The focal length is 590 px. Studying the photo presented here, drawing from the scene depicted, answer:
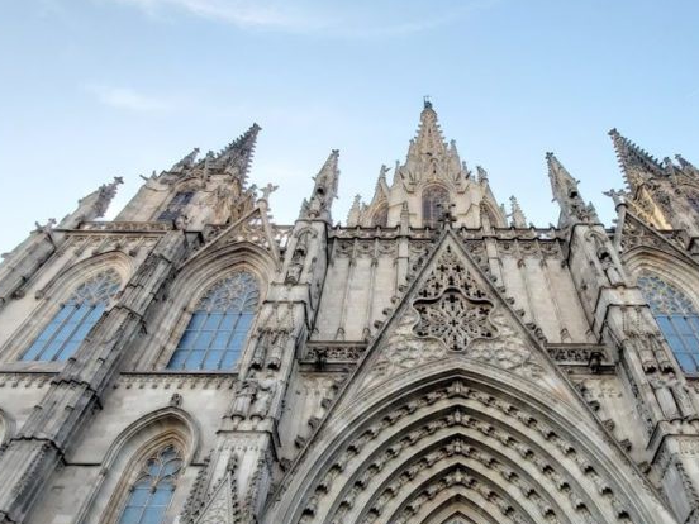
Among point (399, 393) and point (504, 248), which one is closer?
point (399, 393)

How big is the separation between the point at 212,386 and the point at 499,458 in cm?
692

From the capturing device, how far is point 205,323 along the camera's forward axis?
17.8 meters

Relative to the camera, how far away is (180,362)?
16.4 meters

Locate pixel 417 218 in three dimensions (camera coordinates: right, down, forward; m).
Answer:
(2.90, -1.76, 24.10)

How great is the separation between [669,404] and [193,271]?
14.0 meters

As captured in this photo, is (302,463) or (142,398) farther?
(142,398)

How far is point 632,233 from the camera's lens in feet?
62.3

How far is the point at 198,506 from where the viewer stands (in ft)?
34.3

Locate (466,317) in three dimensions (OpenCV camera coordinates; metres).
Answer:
(3.05, 1.41, 14.85)

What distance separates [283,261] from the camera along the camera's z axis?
16.6 metres

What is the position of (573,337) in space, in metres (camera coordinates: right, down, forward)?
(6.09, 2.05, 15.40)

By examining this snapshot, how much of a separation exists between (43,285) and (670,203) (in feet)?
75.5

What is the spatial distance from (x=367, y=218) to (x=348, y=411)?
41.4ft

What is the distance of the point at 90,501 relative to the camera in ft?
41.0

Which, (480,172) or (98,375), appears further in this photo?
(480,172)

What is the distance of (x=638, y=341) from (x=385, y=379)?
5.86 metres

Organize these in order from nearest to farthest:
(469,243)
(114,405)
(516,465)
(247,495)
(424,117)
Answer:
(247,495)
(516,465)
(114,405)
(469,243)
(424,117)

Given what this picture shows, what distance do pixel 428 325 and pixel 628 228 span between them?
9.12m

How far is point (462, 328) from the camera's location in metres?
14.5

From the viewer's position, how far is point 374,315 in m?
16.5

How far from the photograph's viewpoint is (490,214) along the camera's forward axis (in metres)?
23.3

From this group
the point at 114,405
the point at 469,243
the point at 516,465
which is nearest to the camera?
the point at 516,465
